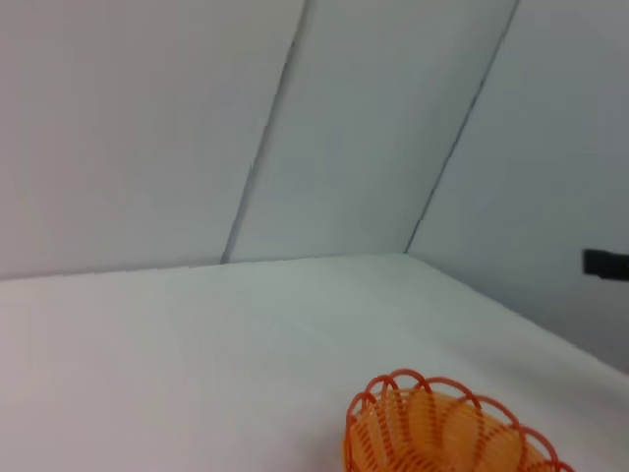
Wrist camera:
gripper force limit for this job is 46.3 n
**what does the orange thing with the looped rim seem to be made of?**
woven wicker or plastic strands

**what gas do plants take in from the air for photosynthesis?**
carbon dioxide

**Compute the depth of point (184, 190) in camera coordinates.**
approx. 49.5 cm

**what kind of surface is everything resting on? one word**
table

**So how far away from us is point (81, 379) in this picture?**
approx. 33.7 cm

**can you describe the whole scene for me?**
a mostly bare white surface sits in front of plain pale wall panels with dark seams between them. an orange woven basket with a looped reddish rim is partly in view at the bottom right. a small dark object pokes in at the right edge.

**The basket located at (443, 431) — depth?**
approx. 38.3 cm

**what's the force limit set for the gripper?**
the gripper force limit is 46.3 n.

